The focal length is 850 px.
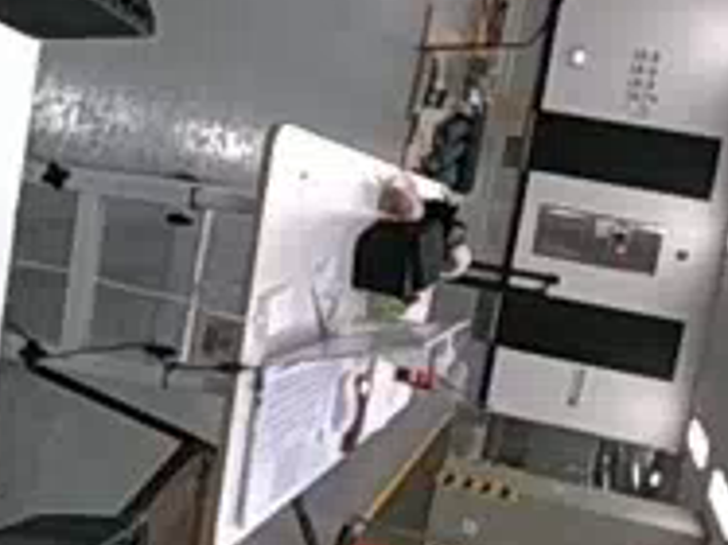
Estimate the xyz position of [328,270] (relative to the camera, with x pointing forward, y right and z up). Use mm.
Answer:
(1424, -54, 4)

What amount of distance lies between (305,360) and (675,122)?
28.188ft

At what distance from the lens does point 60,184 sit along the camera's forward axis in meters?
1.31

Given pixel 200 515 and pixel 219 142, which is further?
pixel 219 142

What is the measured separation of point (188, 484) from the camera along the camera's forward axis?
5.699 ft

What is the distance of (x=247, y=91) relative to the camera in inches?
107.26

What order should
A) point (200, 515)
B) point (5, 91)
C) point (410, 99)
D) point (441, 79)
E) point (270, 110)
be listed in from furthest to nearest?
1. point (441, 79)
2. point (410, 99)
3. point (270, 110)
4. point (200, 515)
5. point (5, 91)

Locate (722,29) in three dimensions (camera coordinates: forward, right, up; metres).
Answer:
(8.710, 3.870, 2.640)

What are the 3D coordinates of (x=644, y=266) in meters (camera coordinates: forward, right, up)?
(9.085, 3.124, 0.068)

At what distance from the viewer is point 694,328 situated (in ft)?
29.41

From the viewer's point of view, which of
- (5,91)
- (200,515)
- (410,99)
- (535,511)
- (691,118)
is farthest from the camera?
(691,118)

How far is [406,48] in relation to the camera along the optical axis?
4.20 m

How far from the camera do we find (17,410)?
191.0 centimetres

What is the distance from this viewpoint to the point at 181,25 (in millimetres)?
2319

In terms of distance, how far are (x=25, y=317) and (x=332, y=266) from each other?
82.3cm

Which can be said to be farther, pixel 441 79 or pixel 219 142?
pixel 441 79

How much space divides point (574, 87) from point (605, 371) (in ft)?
10.47

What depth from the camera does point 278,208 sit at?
1.17m

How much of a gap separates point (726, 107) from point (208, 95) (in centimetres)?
773.2

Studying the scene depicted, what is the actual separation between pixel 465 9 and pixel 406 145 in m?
1.29

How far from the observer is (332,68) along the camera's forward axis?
3.35 meters

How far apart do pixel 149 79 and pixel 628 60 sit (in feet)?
25.47

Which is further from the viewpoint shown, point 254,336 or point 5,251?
point 254,336
